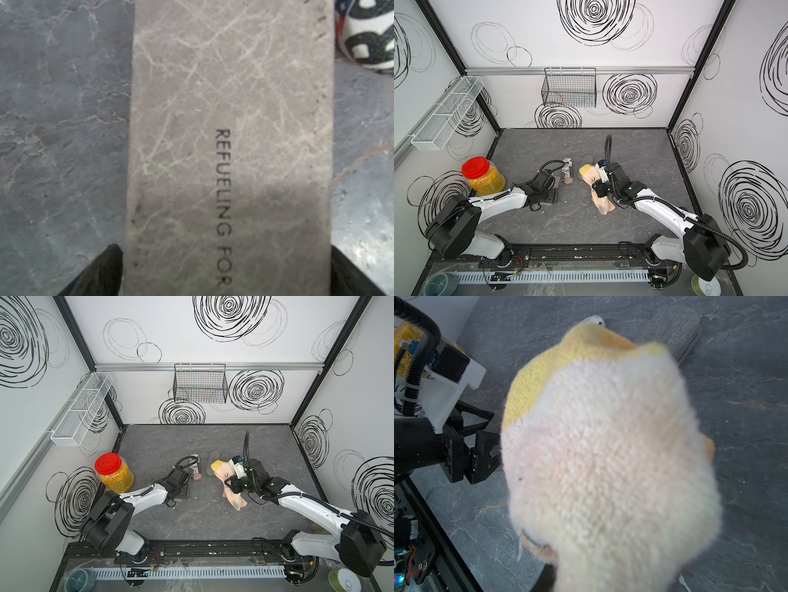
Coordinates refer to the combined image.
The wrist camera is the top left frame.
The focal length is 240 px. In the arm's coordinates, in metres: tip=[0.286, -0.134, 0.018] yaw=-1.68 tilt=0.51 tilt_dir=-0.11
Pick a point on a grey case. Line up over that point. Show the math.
Grey case: pixel (230, 121)
Going straight down, the gripper lands at: (223, 252)
Offset right in the image ~ 0.003 m
Offset up in the image ~ 0.048 m
Image right, in the arm's axes = (cos(yaw), sin(yaw)) = (cos(-1.68), sin(-1.68)) = (-0.109, -0.994)
Image up, in the arm's axes = (-sin(yaw), cos(yaw)) = (0.994, -0.109)
Move = offset right * image right + offset up * image up = 0.003 * (-0.109, -0.994) + 0.048 * (0.994, -0.109) = (0.047, -0.008) m
Goal = tip + move = (0.286, -0.134) + (0.047, -0.008) = (0.333, -0.142) m
Distance to move = sqrt(0.047**2 + (-0.008)**2) = 0.048 m
Already lined up (within 0.02 m)? 0.048 >= 0.02, so no
